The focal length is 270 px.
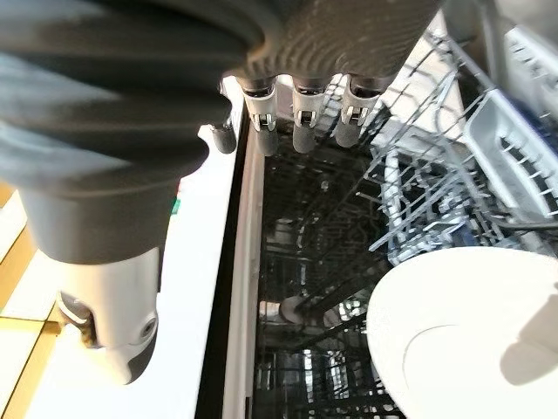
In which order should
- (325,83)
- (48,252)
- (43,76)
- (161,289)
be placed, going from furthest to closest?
(161,289) > (325,83) > (48,252) > (43,76)

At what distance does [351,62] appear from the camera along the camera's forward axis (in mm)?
80

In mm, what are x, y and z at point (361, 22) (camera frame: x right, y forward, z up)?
(23, 65, 47)

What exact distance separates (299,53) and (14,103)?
0.063 meters

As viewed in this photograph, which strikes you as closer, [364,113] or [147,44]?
[147,44]

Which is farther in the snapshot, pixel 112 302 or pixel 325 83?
pixel 325 83

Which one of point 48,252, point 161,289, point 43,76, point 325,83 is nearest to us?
point 43,76

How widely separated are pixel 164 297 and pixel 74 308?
187 mm

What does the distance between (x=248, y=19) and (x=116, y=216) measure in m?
0.047

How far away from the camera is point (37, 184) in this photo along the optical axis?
0.159 ft

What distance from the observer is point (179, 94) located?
52 millimetres

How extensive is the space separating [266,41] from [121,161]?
42 mm

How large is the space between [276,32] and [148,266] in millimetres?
65

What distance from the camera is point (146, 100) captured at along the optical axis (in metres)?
0.047

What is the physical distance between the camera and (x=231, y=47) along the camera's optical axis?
5.3 cm

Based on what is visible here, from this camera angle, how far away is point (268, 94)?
140mm

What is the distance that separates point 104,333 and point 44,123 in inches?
2.26

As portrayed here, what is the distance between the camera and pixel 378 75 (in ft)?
0.283

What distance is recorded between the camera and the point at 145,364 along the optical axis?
95 mm

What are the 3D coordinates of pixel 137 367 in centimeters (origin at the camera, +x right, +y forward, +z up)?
(-4.2, 9.1, -4.8)

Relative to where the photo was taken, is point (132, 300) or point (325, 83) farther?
point (325, 83)

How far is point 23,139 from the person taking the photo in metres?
0.046

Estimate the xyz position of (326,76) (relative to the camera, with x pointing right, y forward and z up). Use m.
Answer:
(0.018, 0.084, 0.044)
